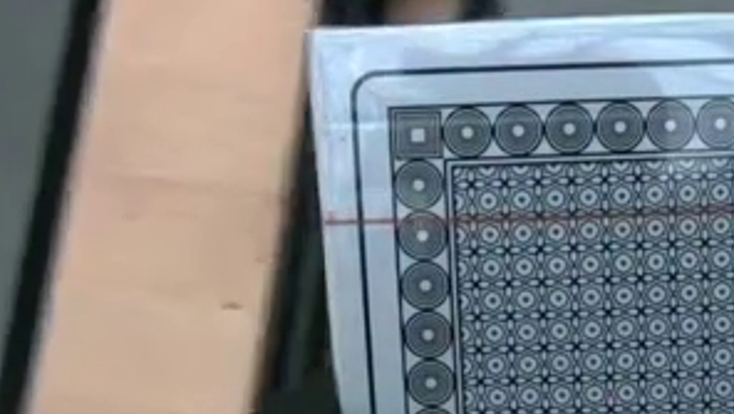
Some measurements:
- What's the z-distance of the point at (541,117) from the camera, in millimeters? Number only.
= 87
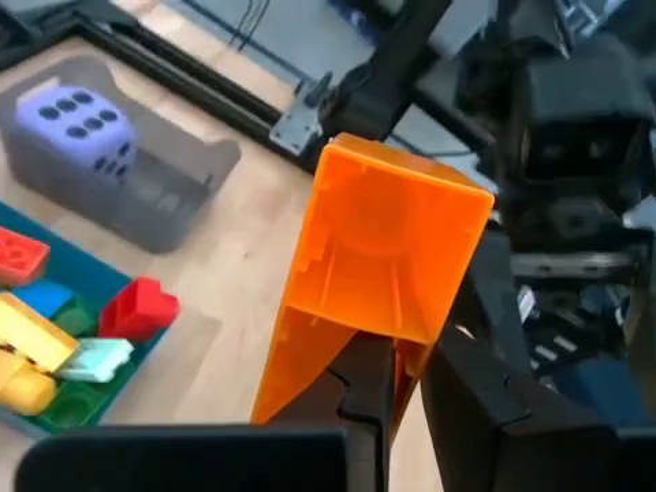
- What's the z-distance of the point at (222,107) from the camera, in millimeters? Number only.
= 635
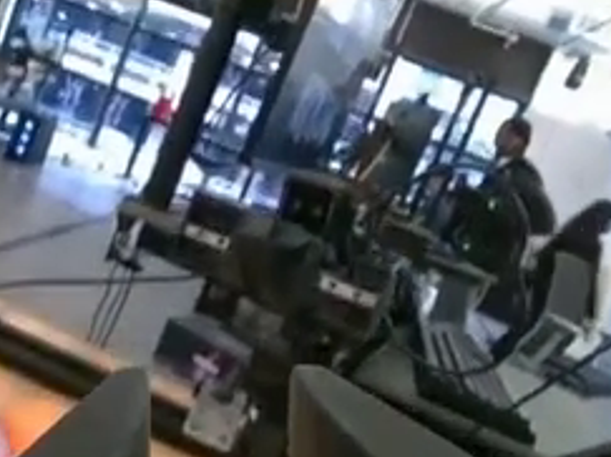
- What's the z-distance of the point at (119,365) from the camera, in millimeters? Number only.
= 948
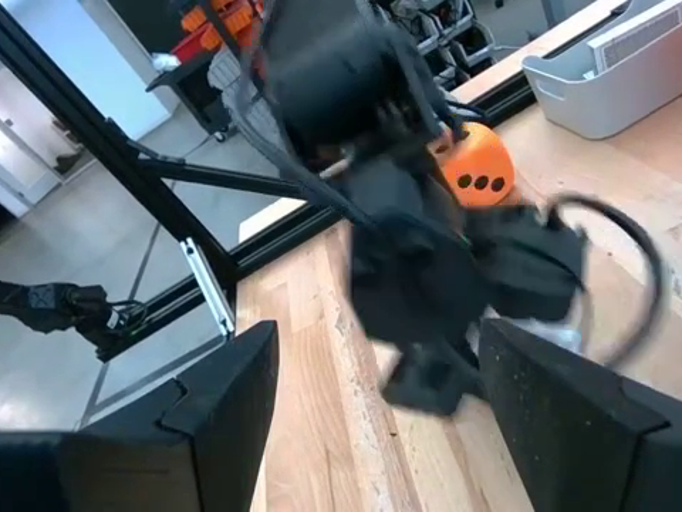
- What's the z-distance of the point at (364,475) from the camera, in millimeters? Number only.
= 381
